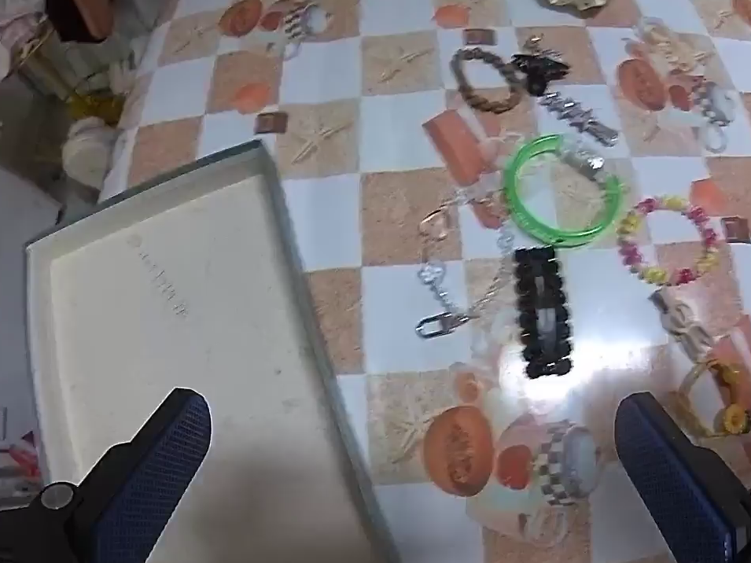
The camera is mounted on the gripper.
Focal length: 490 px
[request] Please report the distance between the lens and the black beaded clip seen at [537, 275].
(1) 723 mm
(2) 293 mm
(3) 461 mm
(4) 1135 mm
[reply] 2
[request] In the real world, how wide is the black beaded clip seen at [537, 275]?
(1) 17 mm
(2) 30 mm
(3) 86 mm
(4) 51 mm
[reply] 2
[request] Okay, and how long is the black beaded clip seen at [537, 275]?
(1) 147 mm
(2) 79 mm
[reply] 2
